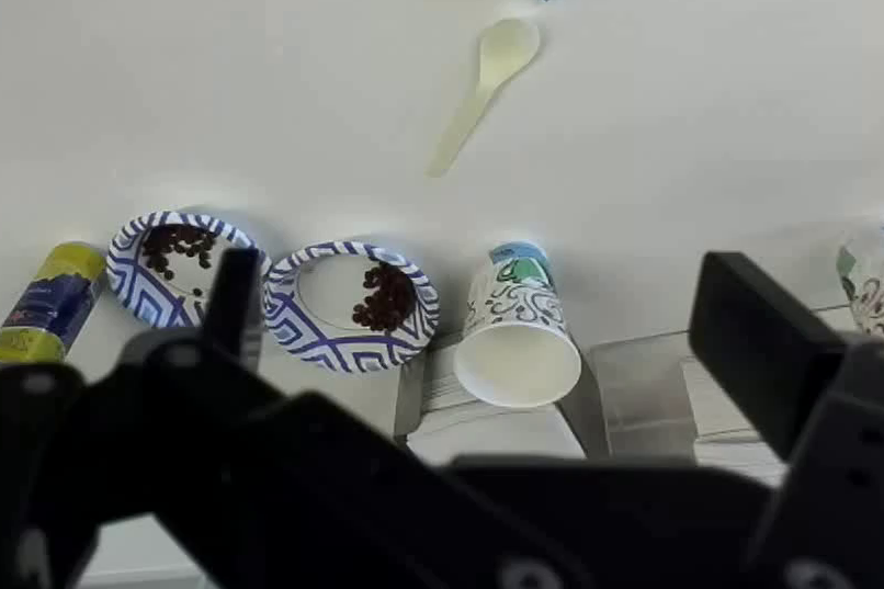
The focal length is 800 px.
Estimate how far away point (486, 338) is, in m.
0.600
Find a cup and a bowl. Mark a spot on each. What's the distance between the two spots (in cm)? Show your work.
Cup: at (516, 355), depth ≈ 59.4 cm
Bowl: at (315, 292), depth ≈ 71.2 cm
Difference in the image plane ≈ 15.3 cm
Depth difference = 71.2 - 59.4 = 11.8 cm
Distance = √(difference in the image plane² + depth difference²) = √(15.3² + 11.8²) = 19.3 cm
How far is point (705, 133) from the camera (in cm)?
56.3
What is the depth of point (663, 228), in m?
0.616
